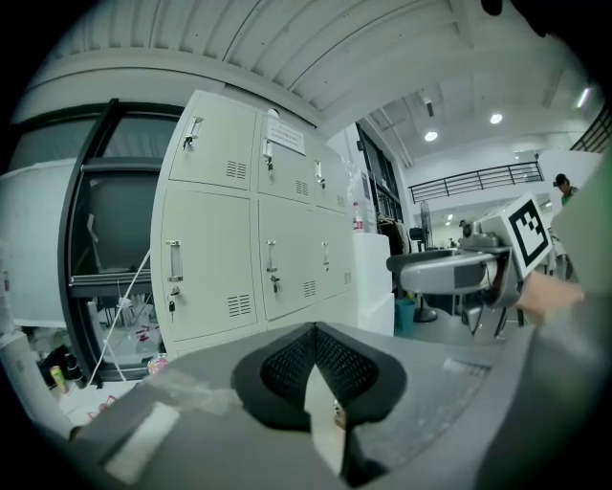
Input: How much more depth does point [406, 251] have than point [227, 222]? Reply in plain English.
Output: by 1.618 m
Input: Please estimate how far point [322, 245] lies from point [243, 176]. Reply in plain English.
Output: Around 0.438 m.
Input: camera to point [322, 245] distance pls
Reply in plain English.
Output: Roughly 0.671 m from the viewpoint.
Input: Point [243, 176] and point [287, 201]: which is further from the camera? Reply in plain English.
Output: I think point [287, 201].
